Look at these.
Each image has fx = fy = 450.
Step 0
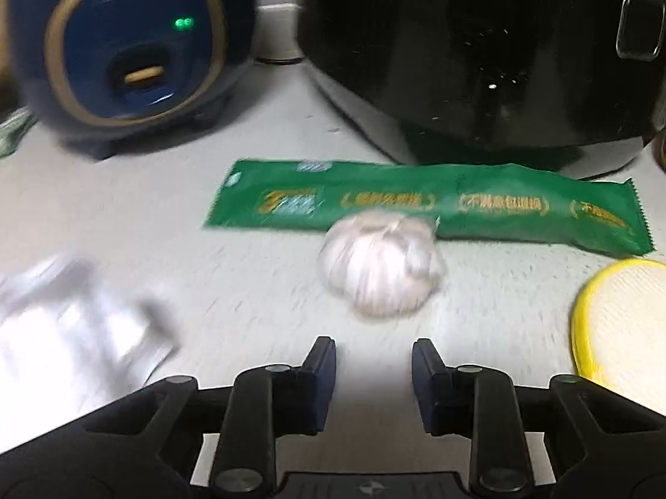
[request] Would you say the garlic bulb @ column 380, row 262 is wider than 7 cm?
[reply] no
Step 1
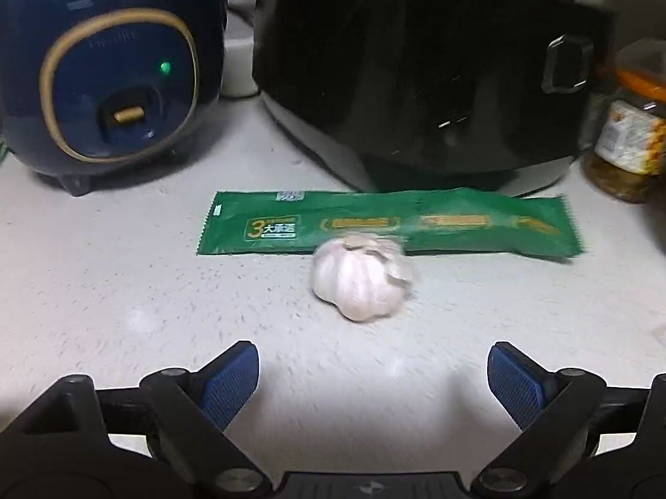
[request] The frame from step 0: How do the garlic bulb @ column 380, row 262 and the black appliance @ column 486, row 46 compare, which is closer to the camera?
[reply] the garlic bulb
